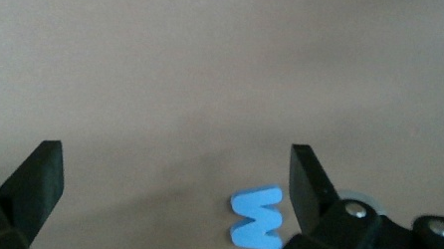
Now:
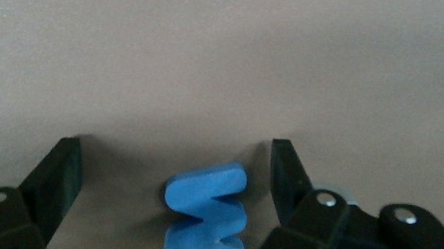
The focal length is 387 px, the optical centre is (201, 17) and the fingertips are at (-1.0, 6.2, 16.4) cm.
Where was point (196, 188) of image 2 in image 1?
[251, 200]
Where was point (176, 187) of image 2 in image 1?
[238, 200]
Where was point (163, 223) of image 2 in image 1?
[229, 222]
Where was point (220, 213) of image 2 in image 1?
[265, 216]
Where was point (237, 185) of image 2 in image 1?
[276, 198]
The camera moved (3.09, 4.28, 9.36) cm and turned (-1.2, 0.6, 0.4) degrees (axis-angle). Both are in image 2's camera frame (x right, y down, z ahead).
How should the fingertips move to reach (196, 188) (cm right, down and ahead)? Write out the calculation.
In image 1: (251, 200)
Lens distortion: small
Without the rotation = (251, 200) rotated by (1.2, -0.6, -0.4) degrees = (248, 190)
Shift in x = 248 − 196 = 52 px
Pixels from centre = 248 − 201 = 47 px
Depth = (focal length × move right − pixels from centre × move ahead) ÷ shift = (387 × 3.09 − 47 × 9.36) ÷ 52 = (1195.83 − 439.92) ÷ 52 = 755.91 ÷ 52 = 14.5 cm
Right of the camera = (x − centre x) × depth ÷ focal length = (196 − 201) × 14.5 ÷ 387 = -0.2 cm
Down from the camera = (y − centre y) × depth ÷ focal length = (188 − 17) × 14.5 ÷ 387 = 6.4 cm
Offset = (right, down, depth) − fingertips = (-0.2, 6.4, 14.5) − (-1.0, 6.2, 16.4) = (0.8, 0.2, -1.9) cm
Would closing now pinch that exact spot? yes
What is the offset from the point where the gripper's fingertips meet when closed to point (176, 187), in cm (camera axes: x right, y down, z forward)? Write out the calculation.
In image 1: (238, 200)
Lens distortion: small
Without the rotation = (238, 200) rotated by (1.2, -0.6, -0.4) degrees = (235, 190)
Shift in x = 235 − 176 = 59 px
Pixels from centre = 235 − 201 = 34 px
Depth = (focal length × move right − pixels from centre × move ahead) ÷ shift = (387 × 3.09 − 34 × 9.36) ÷ 59 = (1195.83 − 318.24) ÷ 59 = 877.59 ÷ 59 = 14.9 cm
Right of the camera = (x − centre x) × depth ÷ focal length = (176 − 201) × 14.9 ÷ 387 = -1.0 cm
Down from the camera = (y − centre y) × depth ÷ focal length = (187 − 17) × 14.9 ÷ 387 = 6.5 cm
Offset = (right, down, depth) − fingertips = (-1.0, 6.5, 14.9) − (-1.0, 6.2, 16.4) = (0.0, 0.3, -1.5) cm
Would closing now pinch that exact spot? yes
